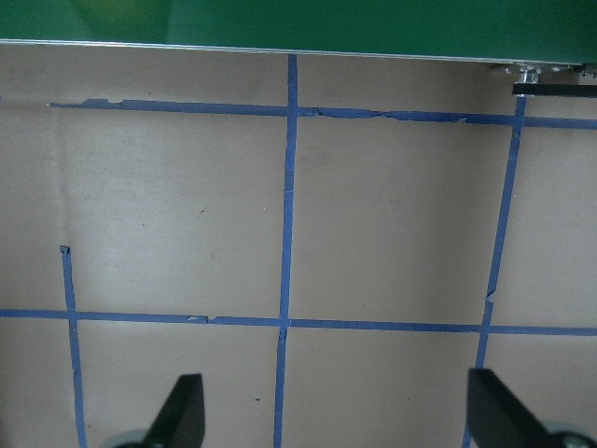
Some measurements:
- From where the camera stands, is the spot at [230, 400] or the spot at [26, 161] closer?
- The spot at [26, 161]
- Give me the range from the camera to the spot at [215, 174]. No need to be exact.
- 46 cm
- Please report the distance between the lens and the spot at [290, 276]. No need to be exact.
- 49 cm
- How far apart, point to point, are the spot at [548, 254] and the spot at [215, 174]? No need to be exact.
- 38 cm
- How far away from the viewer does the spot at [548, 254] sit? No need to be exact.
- 49 cm
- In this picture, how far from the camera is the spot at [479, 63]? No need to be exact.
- 44 cm
